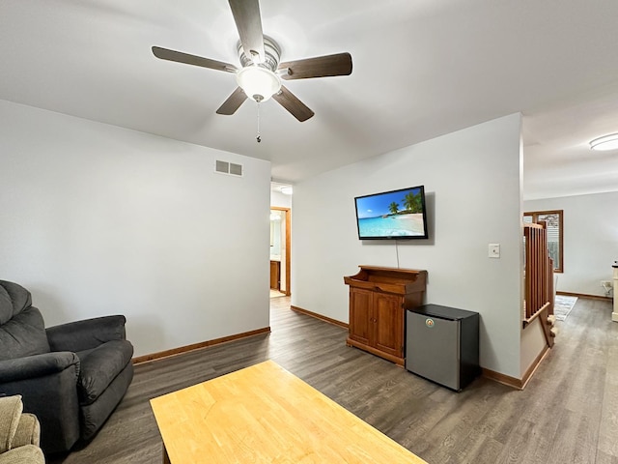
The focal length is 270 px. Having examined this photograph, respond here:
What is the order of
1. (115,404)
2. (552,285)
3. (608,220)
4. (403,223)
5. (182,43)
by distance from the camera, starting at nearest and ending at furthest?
(182,43)
(115,404)
(403,223)
(552,285)
(608,220)

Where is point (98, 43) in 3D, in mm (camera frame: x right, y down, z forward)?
(-1253, -1121, 1583)

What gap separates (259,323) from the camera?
3.79 m

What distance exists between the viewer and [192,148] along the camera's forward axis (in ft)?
10.7

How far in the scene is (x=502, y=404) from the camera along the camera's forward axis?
84.4 inches

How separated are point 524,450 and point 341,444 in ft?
4.66

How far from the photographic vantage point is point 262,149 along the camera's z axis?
11.1 feet

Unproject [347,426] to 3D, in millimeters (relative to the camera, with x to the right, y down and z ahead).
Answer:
(175, 892, 1216)

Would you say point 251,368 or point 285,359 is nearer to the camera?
point 251,368

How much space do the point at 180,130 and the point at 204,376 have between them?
99.3 inches

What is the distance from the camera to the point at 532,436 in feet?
5.86

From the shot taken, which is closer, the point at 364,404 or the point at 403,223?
the point at 364,404

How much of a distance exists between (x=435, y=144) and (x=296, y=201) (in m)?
2.67

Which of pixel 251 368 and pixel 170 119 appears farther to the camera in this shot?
pixel 170 119

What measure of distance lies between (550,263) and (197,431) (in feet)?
15.6

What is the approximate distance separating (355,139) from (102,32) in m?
2.30

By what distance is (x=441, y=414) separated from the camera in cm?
202

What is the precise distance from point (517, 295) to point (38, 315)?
156 inches

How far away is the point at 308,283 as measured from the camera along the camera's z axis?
4.78 m

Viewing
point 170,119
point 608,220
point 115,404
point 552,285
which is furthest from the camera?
point 608,220

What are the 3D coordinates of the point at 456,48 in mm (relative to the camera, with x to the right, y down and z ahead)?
(889, -1105, 1603)

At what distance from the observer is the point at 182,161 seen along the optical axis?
3172mm

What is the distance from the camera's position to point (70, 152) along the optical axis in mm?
2545
